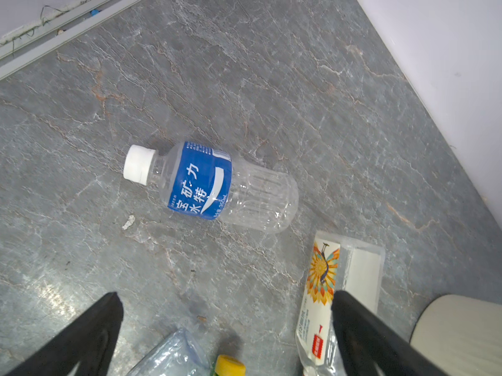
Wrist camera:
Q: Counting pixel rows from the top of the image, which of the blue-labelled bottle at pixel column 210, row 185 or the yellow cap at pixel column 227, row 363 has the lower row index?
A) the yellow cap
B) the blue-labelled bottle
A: B) the blue-labelled bottle
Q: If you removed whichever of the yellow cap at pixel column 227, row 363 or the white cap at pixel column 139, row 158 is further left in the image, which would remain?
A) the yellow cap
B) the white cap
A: A) the yellow cap
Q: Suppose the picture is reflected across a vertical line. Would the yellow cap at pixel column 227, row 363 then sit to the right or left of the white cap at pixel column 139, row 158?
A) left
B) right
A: A) left
